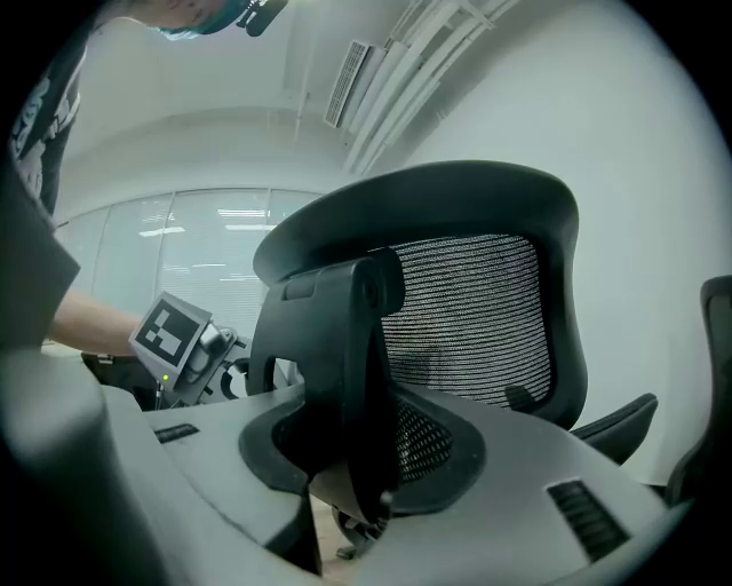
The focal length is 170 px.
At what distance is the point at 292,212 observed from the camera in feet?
5.096

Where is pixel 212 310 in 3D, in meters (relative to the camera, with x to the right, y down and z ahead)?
(-1.318, 0.168, 1.183)

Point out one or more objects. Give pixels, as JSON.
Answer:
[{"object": "black back support", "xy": [333, 367]}, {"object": "mesh", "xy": [469, 321]}]

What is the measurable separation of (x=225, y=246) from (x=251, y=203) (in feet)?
1.616

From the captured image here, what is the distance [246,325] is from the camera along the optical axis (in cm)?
129.3

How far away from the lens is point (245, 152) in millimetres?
1361

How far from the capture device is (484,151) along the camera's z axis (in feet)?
2.696

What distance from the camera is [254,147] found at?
55.17 inches

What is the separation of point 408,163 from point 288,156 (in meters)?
1.342

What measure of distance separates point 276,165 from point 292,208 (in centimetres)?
59.8

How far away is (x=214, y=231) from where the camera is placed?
4.058 ft

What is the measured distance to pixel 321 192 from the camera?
1.690 m

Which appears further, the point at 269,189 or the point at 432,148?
the point at 269,189

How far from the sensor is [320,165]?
1.713 meters

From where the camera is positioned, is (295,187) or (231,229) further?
(295,187)

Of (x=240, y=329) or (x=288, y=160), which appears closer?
(x=240, y=329)

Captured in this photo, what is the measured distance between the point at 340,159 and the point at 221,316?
2142mm

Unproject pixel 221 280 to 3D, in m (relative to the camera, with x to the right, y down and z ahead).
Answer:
(-1.259, -0.088, 1.240)
